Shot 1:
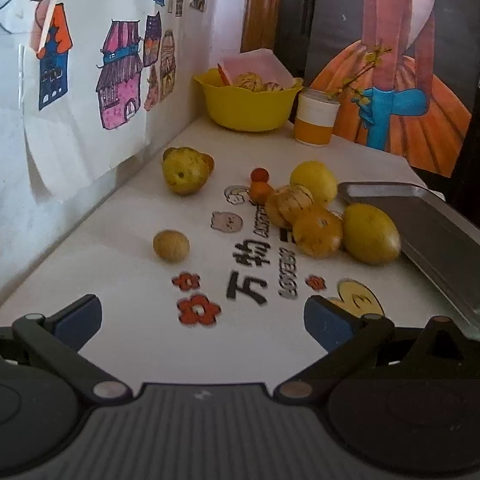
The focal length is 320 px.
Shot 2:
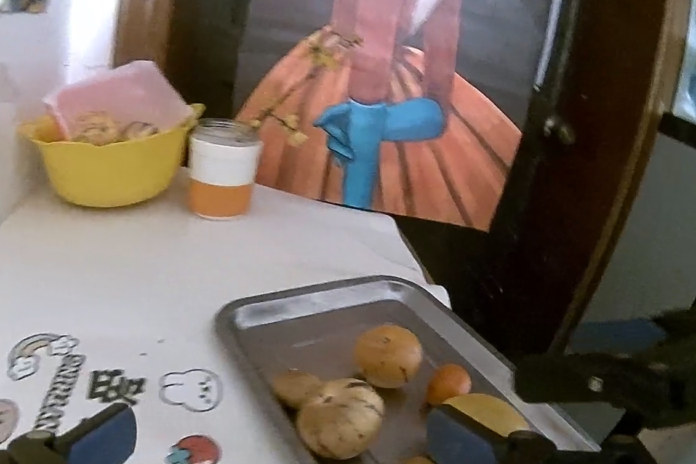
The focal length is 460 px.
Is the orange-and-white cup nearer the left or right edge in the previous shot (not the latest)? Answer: right
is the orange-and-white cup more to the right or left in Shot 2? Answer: left
